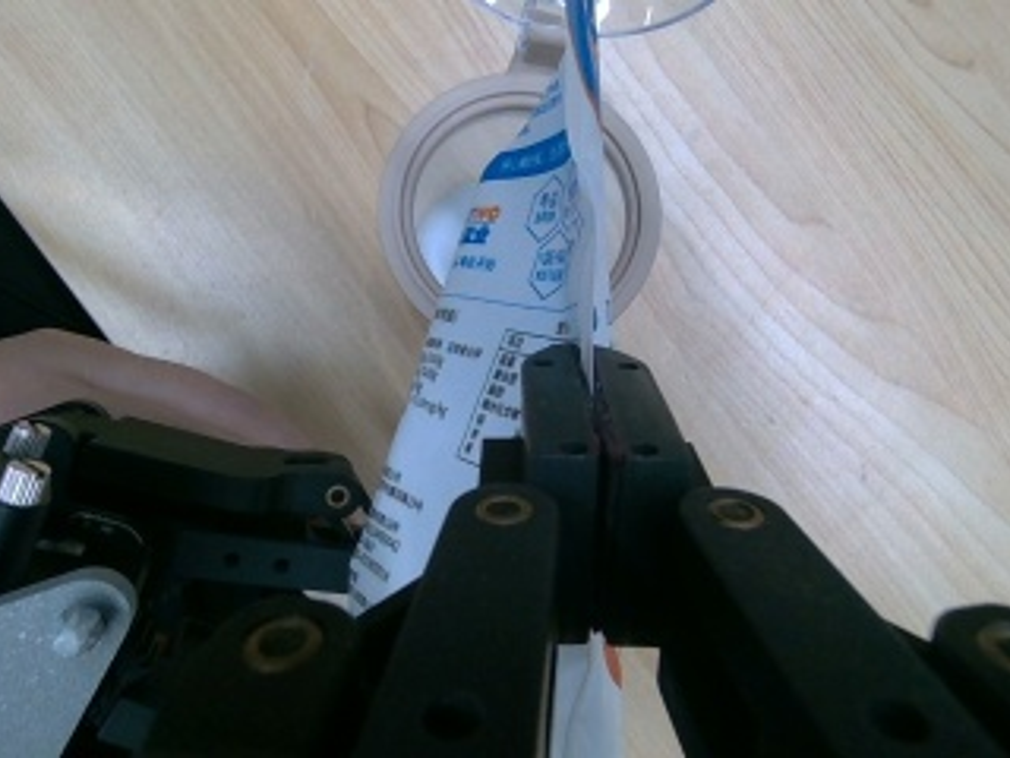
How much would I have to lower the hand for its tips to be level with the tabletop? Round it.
17cm.
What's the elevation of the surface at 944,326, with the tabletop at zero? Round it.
0cm.
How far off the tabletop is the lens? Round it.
28cm.
